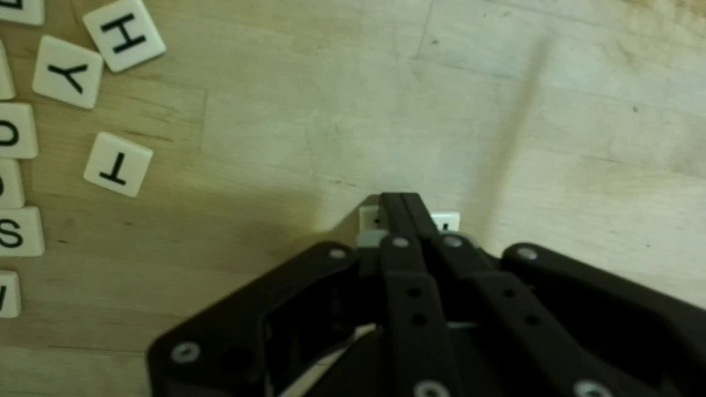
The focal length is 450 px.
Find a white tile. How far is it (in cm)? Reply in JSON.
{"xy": [120, 24], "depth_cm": 13.9}
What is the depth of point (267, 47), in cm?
15.0
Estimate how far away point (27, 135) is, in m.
0.149
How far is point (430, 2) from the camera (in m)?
0.150
